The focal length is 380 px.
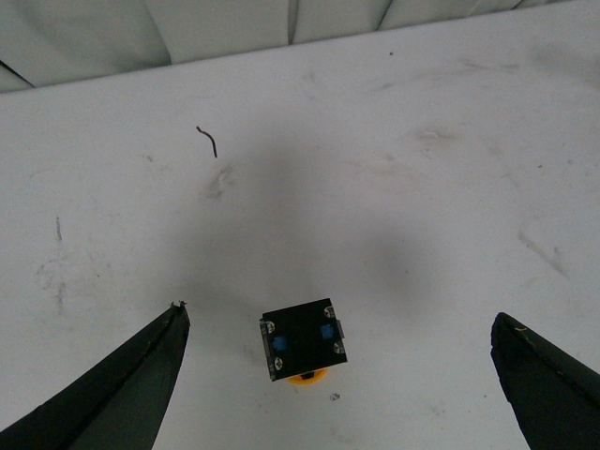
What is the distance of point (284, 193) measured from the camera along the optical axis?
0.282m

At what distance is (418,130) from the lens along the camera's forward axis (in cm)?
30.8

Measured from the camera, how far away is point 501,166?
295 mm

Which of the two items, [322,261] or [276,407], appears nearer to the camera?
[276,407]

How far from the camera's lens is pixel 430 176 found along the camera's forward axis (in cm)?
29.0

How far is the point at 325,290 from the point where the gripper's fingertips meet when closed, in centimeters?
15.3

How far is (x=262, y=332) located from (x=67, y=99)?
0.279 metres

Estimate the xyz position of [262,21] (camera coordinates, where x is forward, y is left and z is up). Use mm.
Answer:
(301, 30, 169)

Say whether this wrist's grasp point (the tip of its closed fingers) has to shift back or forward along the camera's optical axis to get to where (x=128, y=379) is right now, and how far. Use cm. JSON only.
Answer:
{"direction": "back", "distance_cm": 3.0}

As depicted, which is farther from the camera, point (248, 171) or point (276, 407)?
point (248, 171)

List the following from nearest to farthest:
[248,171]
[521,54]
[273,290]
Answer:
[273,290]
[248,171]
[521,54]

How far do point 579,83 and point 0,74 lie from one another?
487mm

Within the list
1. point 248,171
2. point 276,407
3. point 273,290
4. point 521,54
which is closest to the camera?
point 276,407

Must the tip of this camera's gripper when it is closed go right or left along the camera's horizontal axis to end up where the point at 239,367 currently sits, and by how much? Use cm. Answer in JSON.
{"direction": "left", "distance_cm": 4.7}

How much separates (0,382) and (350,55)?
1.178 ft

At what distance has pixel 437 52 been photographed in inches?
13.52

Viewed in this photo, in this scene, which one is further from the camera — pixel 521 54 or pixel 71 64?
pixel 521 54

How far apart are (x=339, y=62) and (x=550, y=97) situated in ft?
0.615

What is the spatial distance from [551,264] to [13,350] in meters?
0.366

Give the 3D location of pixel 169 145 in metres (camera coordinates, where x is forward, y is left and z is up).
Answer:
(0.298, 0.105, 0.067)

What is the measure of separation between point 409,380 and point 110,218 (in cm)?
23.4

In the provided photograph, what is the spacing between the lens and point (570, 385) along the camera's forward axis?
0.073m

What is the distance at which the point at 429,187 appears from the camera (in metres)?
0.287

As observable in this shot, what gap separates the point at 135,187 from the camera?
0.928ft

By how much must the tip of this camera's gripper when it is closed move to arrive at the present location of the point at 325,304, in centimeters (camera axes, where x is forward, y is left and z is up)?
(7.3, -0.3, -1.3)

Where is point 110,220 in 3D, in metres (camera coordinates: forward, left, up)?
(0.271, 0.139, 0.007)

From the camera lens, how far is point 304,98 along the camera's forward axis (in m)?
0.319
